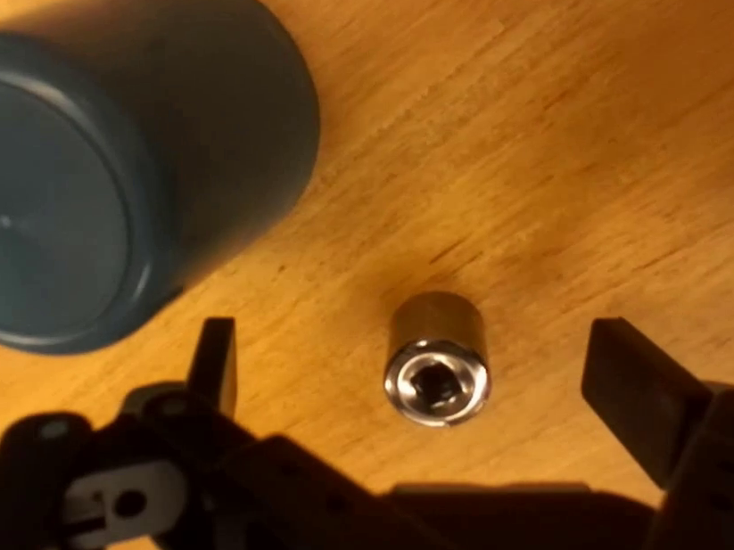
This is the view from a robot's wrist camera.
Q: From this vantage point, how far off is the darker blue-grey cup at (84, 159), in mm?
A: 97 mm
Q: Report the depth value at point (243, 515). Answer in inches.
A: 3.5 in
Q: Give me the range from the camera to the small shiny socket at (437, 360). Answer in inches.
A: 6.5 in
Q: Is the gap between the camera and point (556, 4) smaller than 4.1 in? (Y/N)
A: N
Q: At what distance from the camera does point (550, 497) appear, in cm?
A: 9.8 cm
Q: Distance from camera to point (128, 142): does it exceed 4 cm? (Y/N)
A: Y
